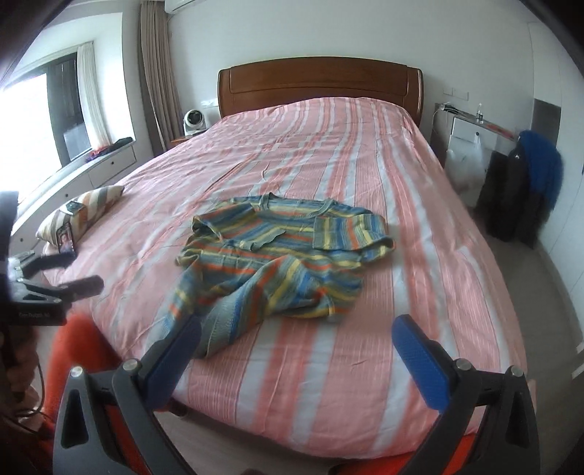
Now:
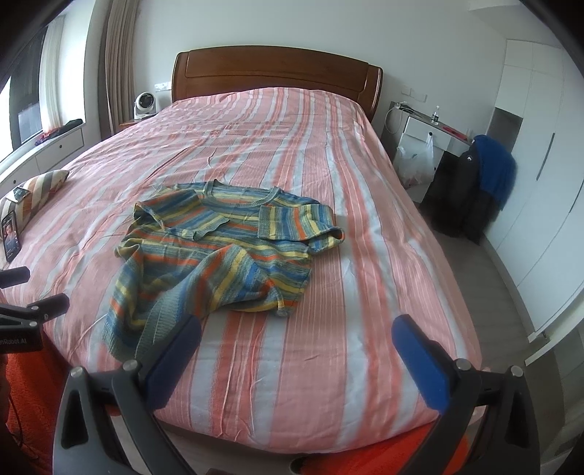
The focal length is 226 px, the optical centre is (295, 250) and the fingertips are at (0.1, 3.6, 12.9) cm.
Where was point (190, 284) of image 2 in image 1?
[247, 291]
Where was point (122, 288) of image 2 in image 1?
[181, 294]
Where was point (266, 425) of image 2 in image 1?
[308, 425]
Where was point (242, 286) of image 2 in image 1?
[295, 294]
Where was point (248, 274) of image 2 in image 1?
[301, 282]
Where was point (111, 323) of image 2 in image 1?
[169, 325]
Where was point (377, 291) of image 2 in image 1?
[427, 299]
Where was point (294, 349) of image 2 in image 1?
[342, 354]
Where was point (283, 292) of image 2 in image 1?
[335, 300]
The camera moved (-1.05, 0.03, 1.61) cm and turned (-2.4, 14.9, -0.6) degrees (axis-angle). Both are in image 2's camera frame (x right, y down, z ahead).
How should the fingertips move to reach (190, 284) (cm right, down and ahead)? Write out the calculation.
Same point in image 1: (247, 291)
Lens distortion: small
With the camera's turn undone = (247, 291) rotated by (2.4, -14.9, 0.6) degrees = (181, 284)
Disparity in x = 181 - 190 = -9 px, too small to triangulate
Depth by eye: about 25.8 cm
Right of the camera: about -13.1 cm
Down from the camera: about 4.2 cm
From the fingertips = (right, down, depth) - fingertips = (-13.1, 4.2, 25.8) - (0.1, 3.6, 12.9) = (-13.2, 0.6, 12.9) cm
Would the fingertips close on that exact spot? no
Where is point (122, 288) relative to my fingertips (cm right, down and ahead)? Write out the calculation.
Same point in image 1: (181, 294)
Lens distortion: too large to triangulate
Depth by eye: about 24.3 cm
Right of the camera: about -24.1 cm
Down from the camera: about 5.3 cm
From the fingertips = (right, down, depth) - fingertips = (-24.1, 5.3, 24.3) - (0.1, 3.6, 12.9) = (-24.2, 1.7, 11.4) cm
Would the fingertips close on that exact spot? no
